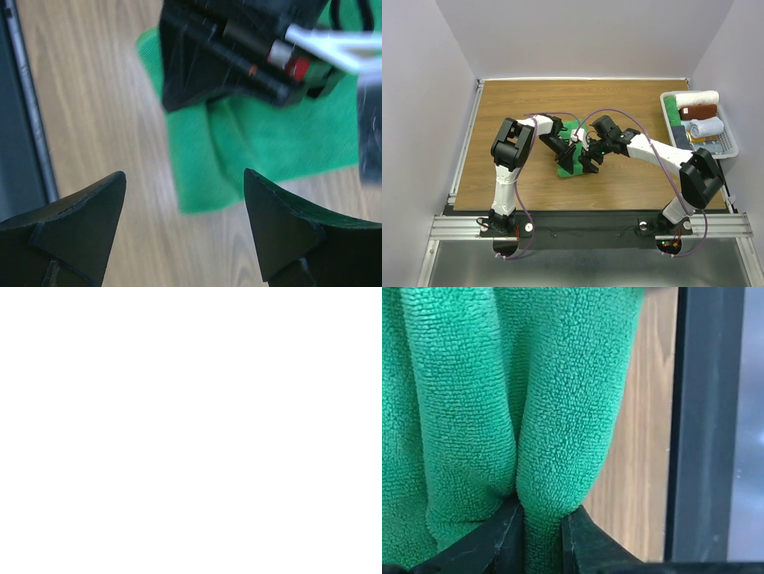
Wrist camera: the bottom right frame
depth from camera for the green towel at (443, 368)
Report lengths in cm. Approx. 11 cm
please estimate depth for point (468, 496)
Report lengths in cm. Approx. 12 cm
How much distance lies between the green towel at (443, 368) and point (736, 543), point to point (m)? Approx. 0.40 m
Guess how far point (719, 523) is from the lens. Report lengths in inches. Approx. 14 in
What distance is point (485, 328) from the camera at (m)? Approx. 0.11 m
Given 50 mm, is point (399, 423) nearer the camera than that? Nope
